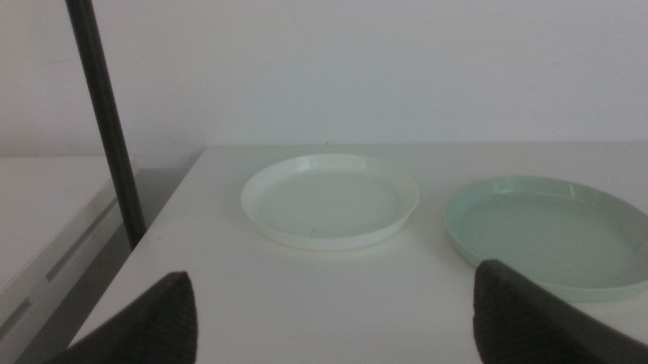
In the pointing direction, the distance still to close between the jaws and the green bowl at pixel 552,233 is 30.7 centimeters.
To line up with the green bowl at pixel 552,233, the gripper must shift right.
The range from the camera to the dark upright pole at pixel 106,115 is 41.9 centimeters.
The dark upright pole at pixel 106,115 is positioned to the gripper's left.
